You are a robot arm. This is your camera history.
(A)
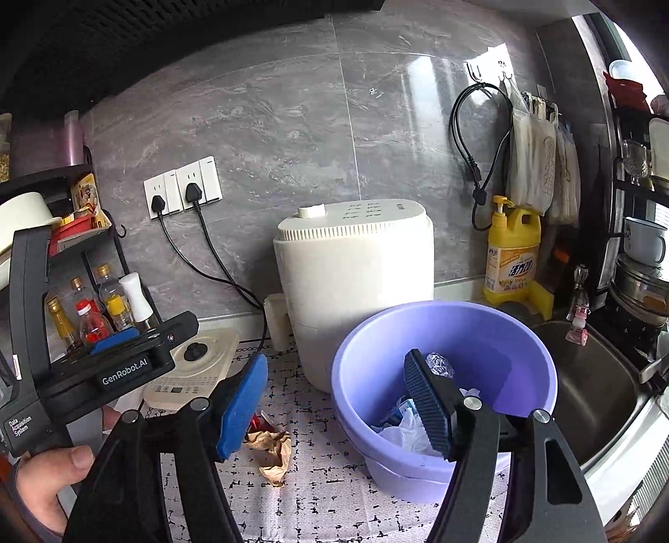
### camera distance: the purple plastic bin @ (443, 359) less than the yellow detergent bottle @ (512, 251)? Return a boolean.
true

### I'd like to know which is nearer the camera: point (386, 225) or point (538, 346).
point (538, 346)

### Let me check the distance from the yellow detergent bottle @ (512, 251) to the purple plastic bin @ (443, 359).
approximately 33.9 centimetres

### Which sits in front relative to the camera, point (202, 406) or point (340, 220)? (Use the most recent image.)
point (202, 406)

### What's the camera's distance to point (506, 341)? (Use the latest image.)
approximately 22.0 centimetres

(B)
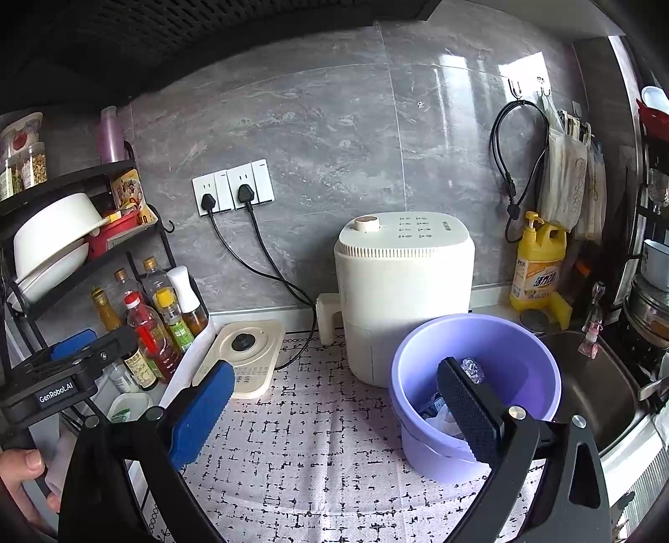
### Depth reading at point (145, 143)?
approximately 41.3 centimetres

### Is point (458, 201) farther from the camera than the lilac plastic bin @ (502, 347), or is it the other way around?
point (458, 201)

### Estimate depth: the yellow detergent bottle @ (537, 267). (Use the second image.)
approximately 44.6 centimetres

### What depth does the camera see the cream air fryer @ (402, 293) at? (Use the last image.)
approximately 31.3 centimetres

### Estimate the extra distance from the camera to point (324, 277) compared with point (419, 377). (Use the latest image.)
approximately 25.2 centimetres

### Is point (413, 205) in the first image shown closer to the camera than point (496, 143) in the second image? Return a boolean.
true

